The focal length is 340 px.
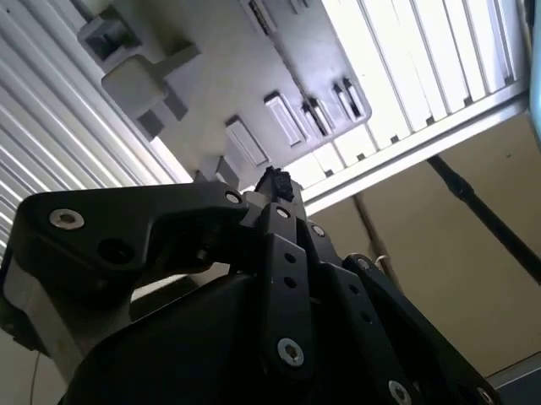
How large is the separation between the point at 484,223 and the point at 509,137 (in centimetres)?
77.4

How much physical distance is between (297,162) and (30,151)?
11.86 inches

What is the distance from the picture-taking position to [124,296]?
2.75 inches

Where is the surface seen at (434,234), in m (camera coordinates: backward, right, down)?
(-1.401, 0.693, 0.136)

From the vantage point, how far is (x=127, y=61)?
19.0cm

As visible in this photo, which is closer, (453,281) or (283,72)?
(283,72)

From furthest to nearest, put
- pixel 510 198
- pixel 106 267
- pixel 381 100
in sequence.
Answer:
pixel 510 198, pixel 381 100, pixel 106 267

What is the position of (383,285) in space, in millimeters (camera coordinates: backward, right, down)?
(-105, 36, 26)

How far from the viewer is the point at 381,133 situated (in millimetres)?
360

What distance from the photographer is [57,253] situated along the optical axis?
0.208 ft

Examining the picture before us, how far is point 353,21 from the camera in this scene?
30.3 cm

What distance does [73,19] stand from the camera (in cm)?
30.3

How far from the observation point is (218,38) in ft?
1.003

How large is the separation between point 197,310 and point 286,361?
0.86 inches

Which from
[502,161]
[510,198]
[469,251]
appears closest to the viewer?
[502,161]

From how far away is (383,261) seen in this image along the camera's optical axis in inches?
21.37

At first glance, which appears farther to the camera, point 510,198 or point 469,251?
point 469,251

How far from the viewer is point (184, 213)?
0.302 ft

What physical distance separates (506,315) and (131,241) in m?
1.893

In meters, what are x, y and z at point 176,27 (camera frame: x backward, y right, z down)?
(-0.302, -0.085, -0.159)

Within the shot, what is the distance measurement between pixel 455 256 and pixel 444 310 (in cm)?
37.0

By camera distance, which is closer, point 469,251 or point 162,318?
point 162,318

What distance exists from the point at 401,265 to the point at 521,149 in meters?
0.644
